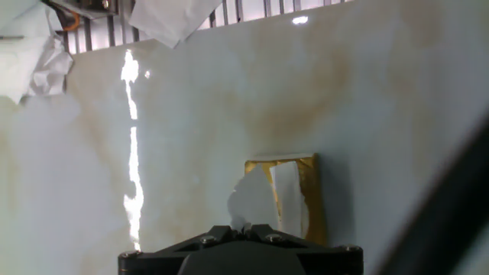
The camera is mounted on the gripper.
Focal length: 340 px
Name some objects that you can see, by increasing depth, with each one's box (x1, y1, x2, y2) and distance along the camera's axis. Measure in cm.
1. crumpled white paper: [129, 0, 222, 48]; 49.9 cm
2. metal grate: [64, 0, 353, 54]; 52.3 cm
3. crumpled white paper: [0, 3, 73, 104]; 52.4 cm

